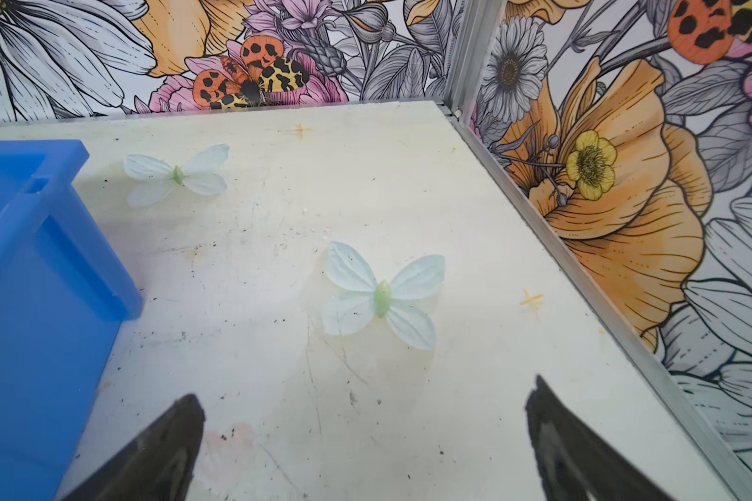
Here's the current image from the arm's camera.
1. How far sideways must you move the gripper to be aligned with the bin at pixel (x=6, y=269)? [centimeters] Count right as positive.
-14.3
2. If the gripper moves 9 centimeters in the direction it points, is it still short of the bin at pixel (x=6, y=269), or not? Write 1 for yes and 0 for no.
0
